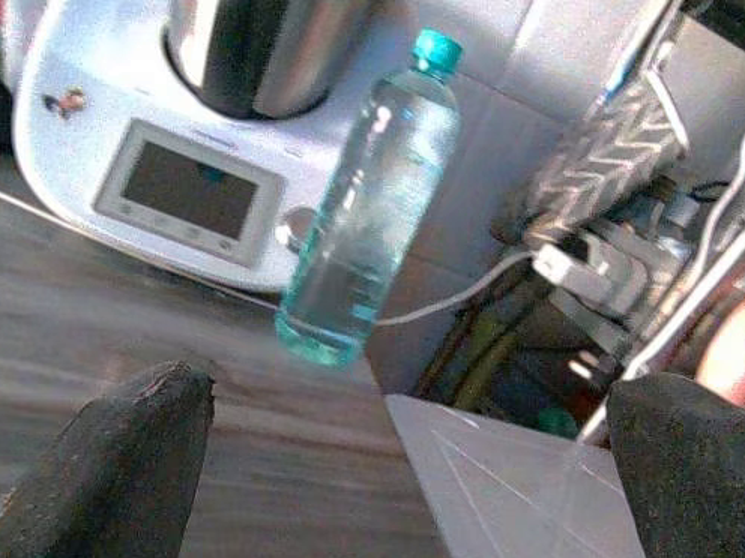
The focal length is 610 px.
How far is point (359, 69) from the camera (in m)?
0.53
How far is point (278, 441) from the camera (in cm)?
33.0
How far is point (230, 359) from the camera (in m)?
0.39
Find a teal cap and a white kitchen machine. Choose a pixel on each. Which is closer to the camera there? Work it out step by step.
Teal cap: at (437, 51), depth ≈ 37.1 cm
White kitchen machine: at (153, 167), depth ≈ 44.9 cm
Comparison: 37.1 < 44.9
Answer: teal cap
